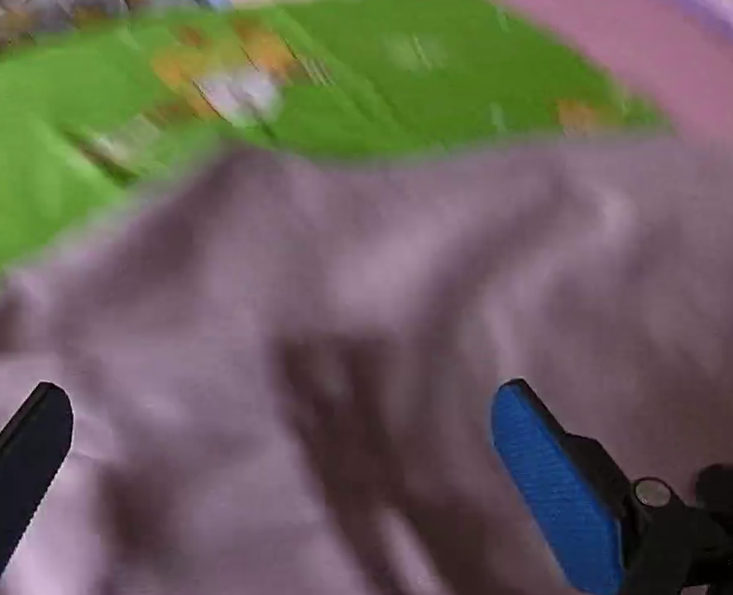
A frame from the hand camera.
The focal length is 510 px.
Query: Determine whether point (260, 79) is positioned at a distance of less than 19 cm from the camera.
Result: Nope
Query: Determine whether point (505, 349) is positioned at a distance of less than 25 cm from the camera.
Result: Yep
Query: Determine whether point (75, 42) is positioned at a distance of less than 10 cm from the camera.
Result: Nope
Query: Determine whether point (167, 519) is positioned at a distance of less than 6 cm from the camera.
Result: Nope
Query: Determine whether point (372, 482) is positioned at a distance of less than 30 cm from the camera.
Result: Yep
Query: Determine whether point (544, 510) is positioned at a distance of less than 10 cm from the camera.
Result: Yep
